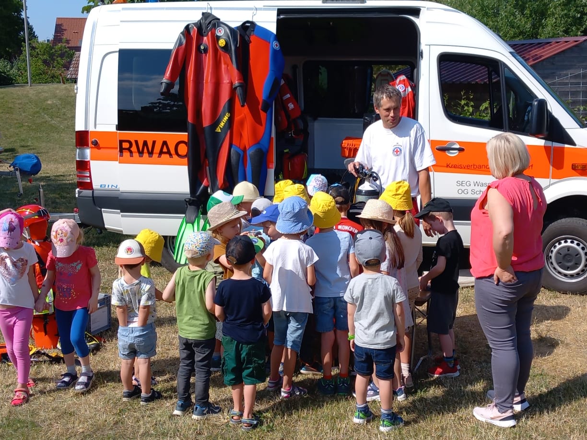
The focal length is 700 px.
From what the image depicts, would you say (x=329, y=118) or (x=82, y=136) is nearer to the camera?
(x=82, y=136)

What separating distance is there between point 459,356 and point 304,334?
3.83ft

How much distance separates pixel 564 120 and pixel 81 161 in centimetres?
442

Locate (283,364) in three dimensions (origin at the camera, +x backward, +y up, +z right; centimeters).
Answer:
(-427, -88, -6)

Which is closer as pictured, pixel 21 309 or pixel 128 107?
pixel 21 309

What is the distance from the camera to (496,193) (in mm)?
3548

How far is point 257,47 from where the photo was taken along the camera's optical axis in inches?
242

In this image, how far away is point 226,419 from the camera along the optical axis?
159 inches

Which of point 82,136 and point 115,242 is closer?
point 82,136

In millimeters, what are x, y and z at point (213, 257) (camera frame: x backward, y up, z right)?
(-4173, -223, -473)

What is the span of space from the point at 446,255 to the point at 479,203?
0.64 meters

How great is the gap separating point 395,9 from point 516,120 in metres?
1.46

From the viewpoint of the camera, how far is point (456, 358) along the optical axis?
4745 millimetres

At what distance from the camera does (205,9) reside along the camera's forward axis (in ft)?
21.0

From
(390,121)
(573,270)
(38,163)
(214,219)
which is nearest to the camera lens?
(214,219)

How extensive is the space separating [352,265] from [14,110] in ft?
75.6

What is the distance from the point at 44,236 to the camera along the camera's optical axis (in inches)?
193

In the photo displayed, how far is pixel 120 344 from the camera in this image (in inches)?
164

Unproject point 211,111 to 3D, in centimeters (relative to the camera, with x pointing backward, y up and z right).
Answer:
(-623, 96, -72)

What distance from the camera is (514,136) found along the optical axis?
3.72 meters

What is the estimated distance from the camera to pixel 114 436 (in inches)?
155

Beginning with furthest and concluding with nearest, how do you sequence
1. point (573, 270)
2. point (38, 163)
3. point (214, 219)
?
point (38, 163)
point (573, 270)
point (214, 219)

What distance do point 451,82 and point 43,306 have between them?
12.7 feet
